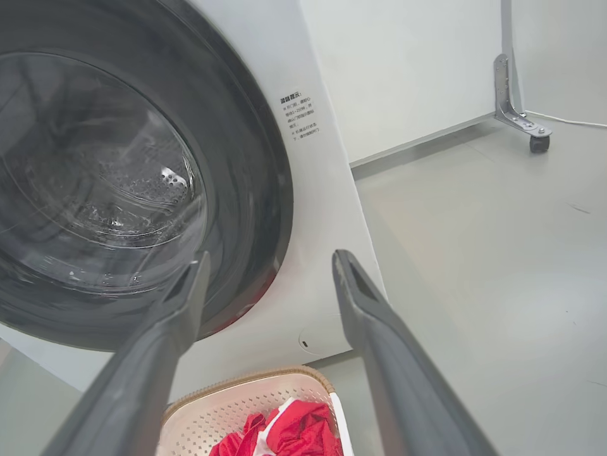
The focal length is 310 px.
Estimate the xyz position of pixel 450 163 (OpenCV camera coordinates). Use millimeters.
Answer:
(472, -206, 1062)

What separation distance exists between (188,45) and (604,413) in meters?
0.658

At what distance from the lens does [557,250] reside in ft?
2.124

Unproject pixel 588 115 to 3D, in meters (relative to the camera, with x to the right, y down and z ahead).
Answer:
(0.852, -0.336, 0.989)

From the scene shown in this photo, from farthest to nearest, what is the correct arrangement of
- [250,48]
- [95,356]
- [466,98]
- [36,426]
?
[466,98]
[36,426]
[95,356]
[250,48]

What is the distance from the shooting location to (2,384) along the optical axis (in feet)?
3.025

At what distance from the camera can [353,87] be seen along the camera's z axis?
959 mm

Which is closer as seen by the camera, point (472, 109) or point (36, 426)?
point (36, 426)

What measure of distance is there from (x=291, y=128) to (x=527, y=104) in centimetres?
120.1

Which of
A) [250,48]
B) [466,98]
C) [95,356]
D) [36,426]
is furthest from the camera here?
[466,98]

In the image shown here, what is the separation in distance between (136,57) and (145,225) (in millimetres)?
219

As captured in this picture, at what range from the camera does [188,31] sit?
0.272 meters

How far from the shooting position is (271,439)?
1.400 ft

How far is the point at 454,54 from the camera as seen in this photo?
95.1 cm

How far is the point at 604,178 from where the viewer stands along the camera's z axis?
0.765 metres

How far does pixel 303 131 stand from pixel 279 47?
0.085 metres

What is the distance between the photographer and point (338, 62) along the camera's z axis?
0.921 m

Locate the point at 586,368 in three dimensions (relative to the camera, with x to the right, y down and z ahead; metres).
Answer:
(0.416, 0.205, 0.457)

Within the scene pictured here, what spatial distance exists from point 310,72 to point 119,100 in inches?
7.96

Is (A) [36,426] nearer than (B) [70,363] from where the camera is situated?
No

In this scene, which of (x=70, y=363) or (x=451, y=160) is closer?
(x=70, y=363)

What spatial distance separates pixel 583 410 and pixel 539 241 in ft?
1.189

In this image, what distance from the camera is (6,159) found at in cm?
35.1
